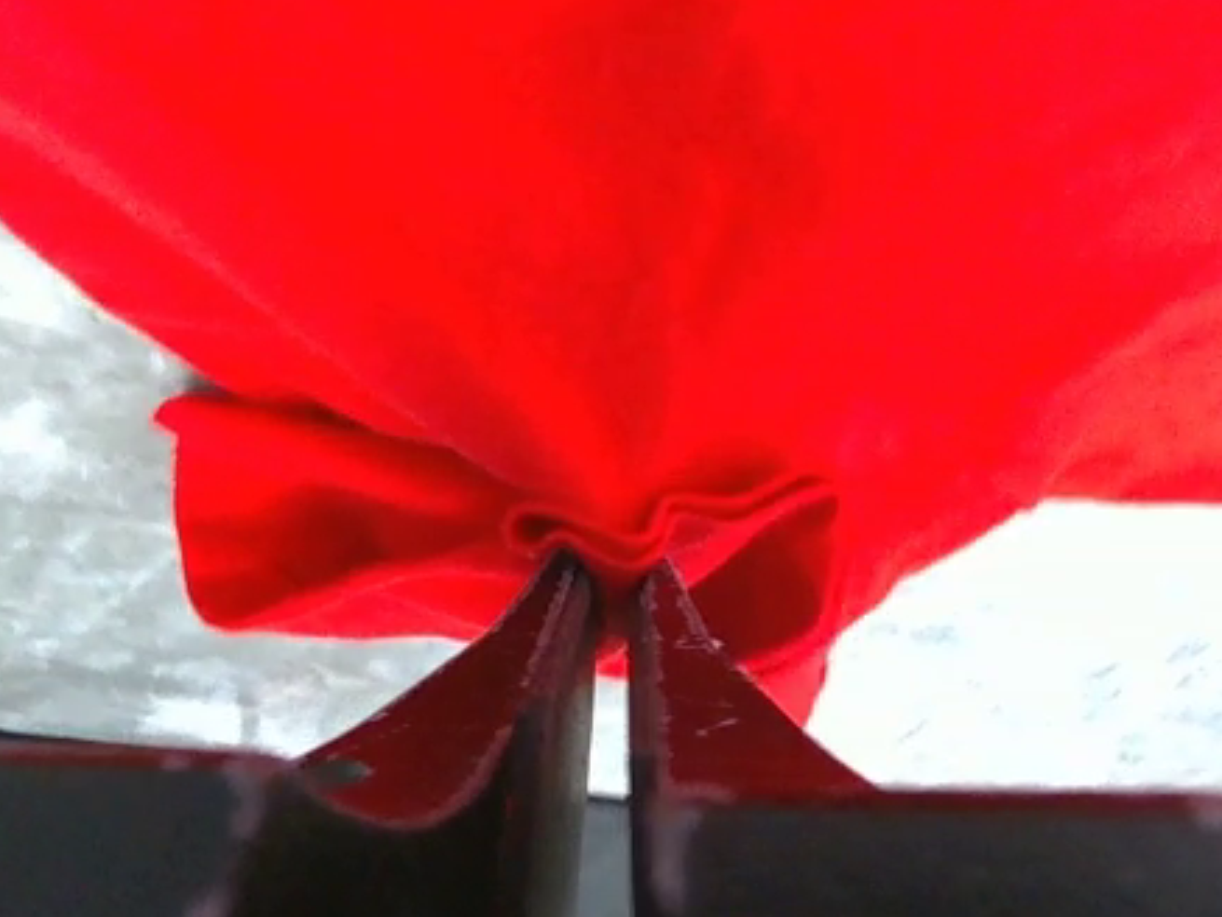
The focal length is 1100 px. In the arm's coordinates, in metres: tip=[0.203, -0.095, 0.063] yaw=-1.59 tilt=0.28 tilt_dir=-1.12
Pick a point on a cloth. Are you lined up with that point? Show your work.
Cloth: at (770, 177)
Going straight down, the gripper lands at: (560, 376)
Offset right in the picture: about 0.038 m
Offset up in the picture: about 0.026 m
Picture right, in the arm's axes = (cos(yaw), sin(yaw)) = (cos(-1.59), sin(-1.59)) = (-0.019, -1.000)
Picture up, in the arm's axes = (-sin(yaw), cos(yaw)) = (1.000, -0.019)
Move = offset right * picture right + offset up * picture up = 0.038 * (-0.019, -1.000) + 0.026 * (1.000, -0.019) = (0.025, -0.038) m
New position = tip + move = (0.203, -0.095) + (0.025, -0.038) = (0.228, -0.133) m
Distance to move = sqrt(0.025^2 + (-0.038)^2) = 0.045 m
Lined up (within 0.02 m)? 0.045 >= 0.02, so no
